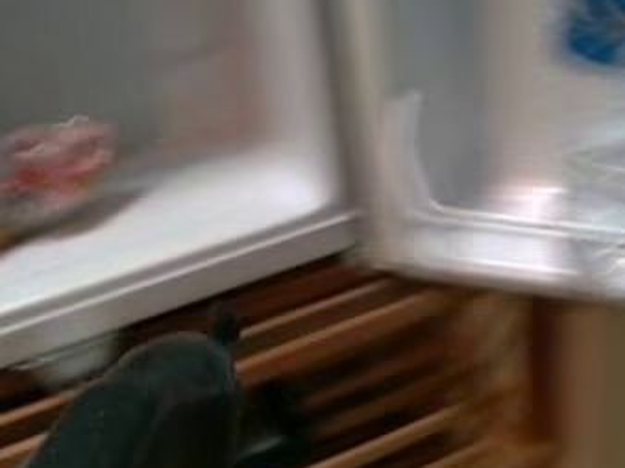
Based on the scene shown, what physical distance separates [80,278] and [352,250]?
0.157 meters

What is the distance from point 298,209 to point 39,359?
0.550 ft

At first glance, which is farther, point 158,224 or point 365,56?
point 158,224

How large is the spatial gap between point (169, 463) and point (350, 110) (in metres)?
0.321

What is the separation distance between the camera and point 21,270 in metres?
0.468

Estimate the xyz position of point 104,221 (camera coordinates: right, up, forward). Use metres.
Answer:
(-0.130, 0.007, 0.503)

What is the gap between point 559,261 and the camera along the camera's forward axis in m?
0.306

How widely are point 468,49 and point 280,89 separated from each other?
0.652 ft

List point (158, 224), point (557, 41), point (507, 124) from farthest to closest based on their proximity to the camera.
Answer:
point (158, 224) > point (507, 124) > point (557, 41)

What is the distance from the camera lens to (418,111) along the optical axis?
0.329 meters

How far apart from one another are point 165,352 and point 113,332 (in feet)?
1.224

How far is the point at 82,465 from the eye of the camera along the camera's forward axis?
6.6 centimetres

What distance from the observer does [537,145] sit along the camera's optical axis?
13.45 inches

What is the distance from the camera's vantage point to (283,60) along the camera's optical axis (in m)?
0.486

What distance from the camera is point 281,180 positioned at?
510 millimetres

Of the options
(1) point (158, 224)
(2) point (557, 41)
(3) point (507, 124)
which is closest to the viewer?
(2) point (557, 41)

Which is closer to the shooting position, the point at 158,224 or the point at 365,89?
the point at 365,89

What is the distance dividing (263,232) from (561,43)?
24.4 centimetres

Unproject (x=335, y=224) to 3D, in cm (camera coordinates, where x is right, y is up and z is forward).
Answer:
(1.5, 0.5, 46.0)

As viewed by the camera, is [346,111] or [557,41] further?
[346,111]

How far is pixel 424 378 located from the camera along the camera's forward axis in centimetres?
60.4

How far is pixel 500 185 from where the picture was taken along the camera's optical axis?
13.70 inches

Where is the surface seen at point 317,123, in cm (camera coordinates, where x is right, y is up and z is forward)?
(0.4, 6.6, 46.0)
